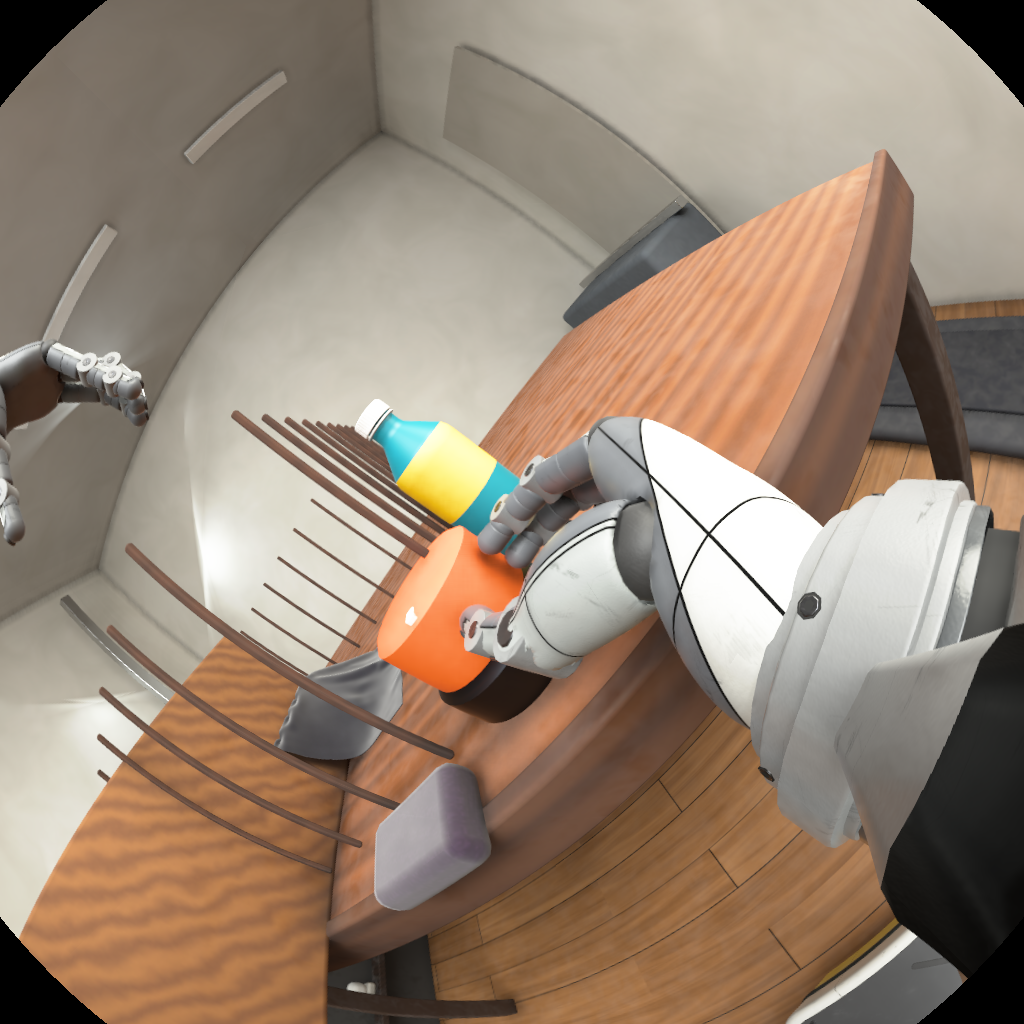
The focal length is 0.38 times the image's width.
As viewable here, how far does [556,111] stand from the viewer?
1.009 m

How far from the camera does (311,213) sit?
165.8 centimetres

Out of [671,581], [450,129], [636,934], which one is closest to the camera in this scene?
[671,581]

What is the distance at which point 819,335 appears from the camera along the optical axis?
0.157 meters

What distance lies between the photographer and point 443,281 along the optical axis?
75.82 inches

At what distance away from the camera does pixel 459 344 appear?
6.619 ft

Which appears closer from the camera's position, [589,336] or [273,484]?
[589,336]

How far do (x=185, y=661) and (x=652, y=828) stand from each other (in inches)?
109.94

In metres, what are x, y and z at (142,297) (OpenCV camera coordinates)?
(-1.736, -1.008, 1.059)

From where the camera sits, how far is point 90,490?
1.354 metres

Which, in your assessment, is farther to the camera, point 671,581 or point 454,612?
point 454,612

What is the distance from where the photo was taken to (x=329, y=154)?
145.3cm

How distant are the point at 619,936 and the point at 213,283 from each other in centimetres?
317.7

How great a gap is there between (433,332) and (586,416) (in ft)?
6.081

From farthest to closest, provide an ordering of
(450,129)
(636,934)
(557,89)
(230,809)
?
(450,129) > (557,89) > (636,934) > (230,809)

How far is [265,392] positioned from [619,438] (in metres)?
2.317

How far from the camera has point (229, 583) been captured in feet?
6.456

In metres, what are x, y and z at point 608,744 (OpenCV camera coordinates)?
(0.042, 0.100, 0.146)

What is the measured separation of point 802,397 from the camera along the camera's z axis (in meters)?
0.145

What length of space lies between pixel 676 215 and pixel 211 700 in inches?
70.74

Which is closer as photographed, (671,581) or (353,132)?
(671,581)

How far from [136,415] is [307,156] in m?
2.379

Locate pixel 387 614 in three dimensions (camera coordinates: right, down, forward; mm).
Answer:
(-80, 66, 240)
